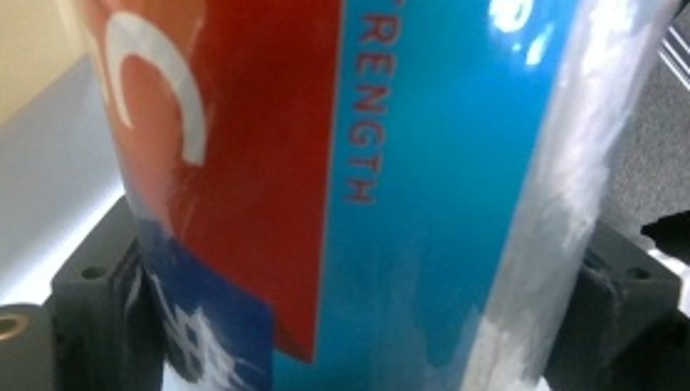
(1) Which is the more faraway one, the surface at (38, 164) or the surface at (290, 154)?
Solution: the surface at (38, 164)
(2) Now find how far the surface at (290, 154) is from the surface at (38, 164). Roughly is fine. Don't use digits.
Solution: twenty-two centimetres
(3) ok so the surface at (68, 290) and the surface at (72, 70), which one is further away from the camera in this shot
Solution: the surface at (72, 70)
